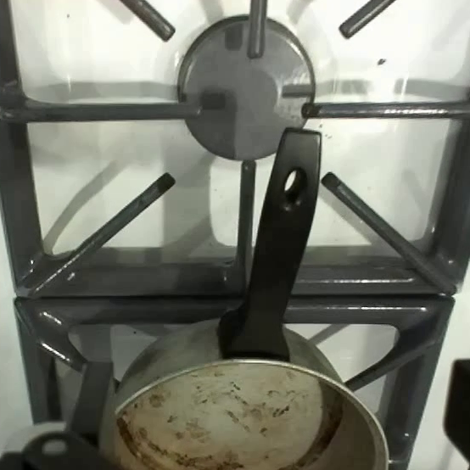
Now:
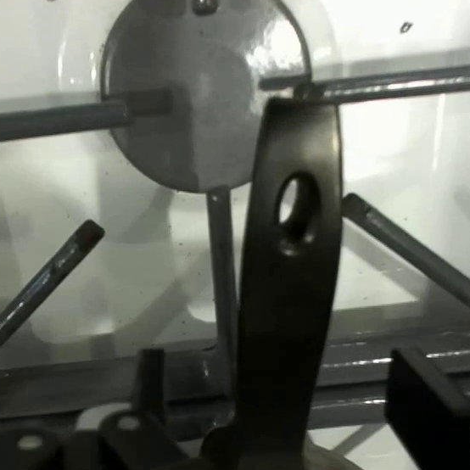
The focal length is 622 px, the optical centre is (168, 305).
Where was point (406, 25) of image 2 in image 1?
[382, 60]
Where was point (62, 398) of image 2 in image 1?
[126, 286]
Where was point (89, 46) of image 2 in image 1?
[174, 57]
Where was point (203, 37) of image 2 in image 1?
[249, 64]
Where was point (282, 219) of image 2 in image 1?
[286, 189]
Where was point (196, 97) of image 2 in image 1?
[240, 100]
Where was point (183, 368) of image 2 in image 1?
[208, 275]
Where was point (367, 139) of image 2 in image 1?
[347, 137]
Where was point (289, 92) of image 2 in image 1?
[299, 104]
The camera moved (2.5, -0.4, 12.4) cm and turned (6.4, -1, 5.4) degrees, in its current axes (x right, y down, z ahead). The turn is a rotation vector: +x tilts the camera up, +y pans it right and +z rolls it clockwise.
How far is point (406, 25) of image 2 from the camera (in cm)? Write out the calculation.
Same point in image 1: (382, 60)
Lens distortion: small
Corrected for the turn = (382, 60) rotated by (-6.4, 1, -5.4) degrees = (366, 117)
Shift in y = 117 − 25 = 92 px
Pixels from centre = 117 − 305 = -188 px
Depth = (focal length × move down − pixels from centre × move ahead) ÷ shift = (622 × (-0.4) − (-188) × 12.4) ÷ 92 = (-248.8 − (-2331.2)) ÷ 92 = 2082.4 ÷ 92 = 22.6 cm
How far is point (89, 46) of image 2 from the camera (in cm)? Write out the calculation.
Same point in image 1: (174, 57)
Lens distortion: small
Corrected for the turn = (174, 57) rotated by (-6.4, 1, -5.4) degrees = (165, 134)
Shift in y = 134 − 46 = 88 px
Pixels from centre = 134 − 305 = -171 px
Depth = (focal length × move down − pixels from centre × move ahead) ÷ shift = (622 × (-0.4) − (-171) × 12.4) ÷ 88 = (-248.8 − (-2120.4)) ÷ 88 = 1871.6 ÷ 88 = 21.3 cm
